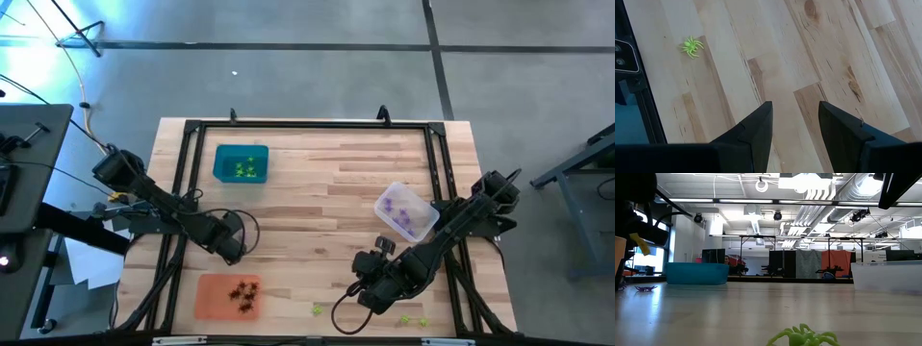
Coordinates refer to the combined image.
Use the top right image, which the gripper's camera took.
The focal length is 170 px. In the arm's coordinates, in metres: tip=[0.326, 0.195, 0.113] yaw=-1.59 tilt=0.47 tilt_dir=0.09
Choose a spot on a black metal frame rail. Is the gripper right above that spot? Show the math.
Black metal frame rail: at (633, 84)
Going straight down, the gripper lands at: (795, 101)
Gap right in the picture ≈ -0.223 m
Gap up in the picture ≈ 0.023 m
Picture right, in the arm's axes = (cos(yaw), sin(yaw)) = (cos(-1.59), sin(-1.59)) = (-0.019, -1.000)
Picture up, in the arm's axes = (-sin(yaw), cos(yaw)) = (1.000, -0.019)
Move = gap right × picture right + gap up × picture up = -0.223 × (-0.019, -1.000) + 0.023 × (1.000, -0.019) = (0.027, 0.223) m
Goal = tip + move = (0.326, 0.195) + (0.027, 0.223) = (0.353, 0.418) m
Distance to move = √(0.027² + 0.223²) = 0.225 m
Lined up (within 0.02 m)? 0.225 ≥ 0.02, so no
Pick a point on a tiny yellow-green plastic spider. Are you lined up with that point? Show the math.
Tiny yellow-green plastic spider: at (692, 45)
Going straight down, the gripper lands at: (795, 101)
Gap right in the picture ≈ -0.147 m
Gap up in the picture ≈ 0.078 m
Picture right, in the arm's axes = (cos(yaw), sin(yaw)) = (cos(-1.59), sin(-1.59)) = (-0.019, -1.000)
Picture up, in the arm's axes = (-sin(yaw), cos(yaw)) = (1.000, -0.019)
Move = gap right × picture right + gap up × picture up = -0.147 × (-0.019, -1.000) + 0.078 × (1.000, -0.019) = (0.081, 0.146) m
Goal = tip + move = (0.326, 0.195) + (0.081, 0.146) = (0.407, 0.341) m
Distance to move = √(0.081² + 0.146²) = 0.167 m
Lined up (within 0.02 m)? 0.167 ≥ 0.02, so no
